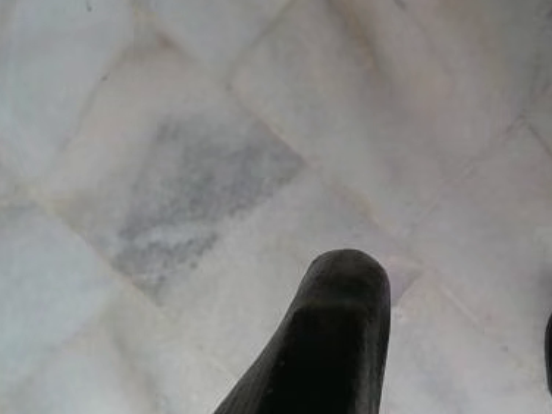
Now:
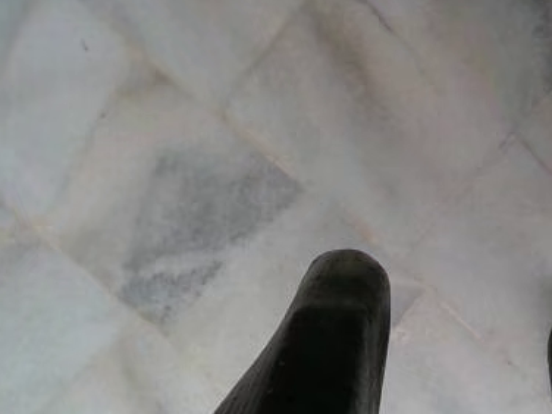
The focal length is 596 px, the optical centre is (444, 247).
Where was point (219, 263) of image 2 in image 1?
[217, 235]
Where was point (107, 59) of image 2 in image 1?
[111, 21]
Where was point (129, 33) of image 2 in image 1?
out of view
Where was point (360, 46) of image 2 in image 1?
[371, 21]
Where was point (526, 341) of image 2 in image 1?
[523, 327]
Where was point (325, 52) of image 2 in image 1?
[334, 25]
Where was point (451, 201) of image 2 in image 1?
[455, 183]
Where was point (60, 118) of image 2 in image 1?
[60, 79]
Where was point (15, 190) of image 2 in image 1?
[10, 150]
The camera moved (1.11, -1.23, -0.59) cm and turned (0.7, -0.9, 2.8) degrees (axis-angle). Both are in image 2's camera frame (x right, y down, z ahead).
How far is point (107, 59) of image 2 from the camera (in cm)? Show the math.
Same point in image 1: (111, 21)
Lens distortion: small
Corrected for the turn = (111, 21) rotated by (-0.7, 0.9, -2.8) degrees = (114, 47)
Disparity in y = 47 − 59 = -12 px
Pixels from centre = 47 − 247 = -200 px
Depth = (focal length × move down − pixels from centre × move ahead) / disparity = (596 × (-1.23) − (-200) × (-0.59)) / (-12) = (-733.08 − 118) / (-12) = -851.08 / (-12) = 70.9 cm
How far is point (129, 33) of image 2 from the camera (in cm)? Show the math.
Same point in image 1: out of view, so can't triangulate
Depth ≈ 70.1 cm
